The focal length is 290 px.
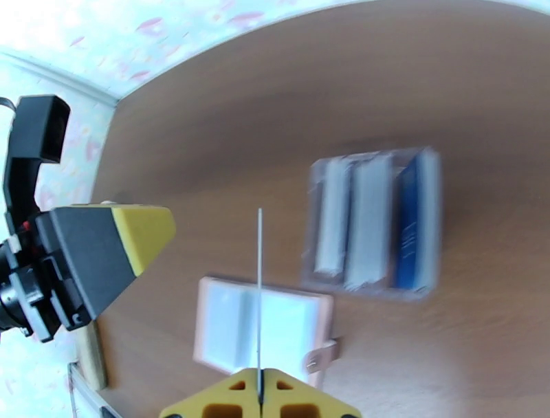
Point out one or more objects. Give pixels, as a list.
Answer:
- thin teal credit card [260,288]

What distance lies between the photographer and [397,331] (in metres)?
0.22

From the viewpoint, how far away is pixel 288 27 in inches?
13.84

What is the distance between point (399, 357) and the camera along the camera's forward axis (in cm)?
21.7

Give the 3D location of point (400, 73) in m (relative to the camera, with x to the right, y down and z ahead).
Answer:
(0.141, -0.168, 0.255)

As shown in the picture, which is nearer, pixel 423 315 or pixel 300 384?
pixel 300 384

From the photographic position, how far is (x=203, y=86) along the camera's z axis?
0.42 m

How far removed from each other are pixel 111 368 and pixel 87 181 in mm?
457

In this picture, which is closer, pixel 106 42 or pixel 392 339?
pixel 392 339

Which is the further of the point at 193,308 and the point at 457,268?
the point at 193,308

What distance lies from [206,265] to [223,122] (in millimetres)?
194

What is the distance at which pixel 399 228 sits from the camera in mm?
181

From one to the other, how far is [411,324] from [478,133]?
0.621 ft

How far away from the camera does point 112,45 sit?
17.70 inches

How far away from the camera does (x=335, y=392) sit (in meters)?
0.24

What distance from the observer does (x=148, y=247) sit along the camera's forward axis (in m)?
0.13

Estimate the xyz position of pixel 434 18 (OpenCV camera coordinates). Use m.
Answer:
(0.207, -0.264, 0.236)

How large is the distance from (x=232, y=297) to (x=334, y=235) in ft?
0.51
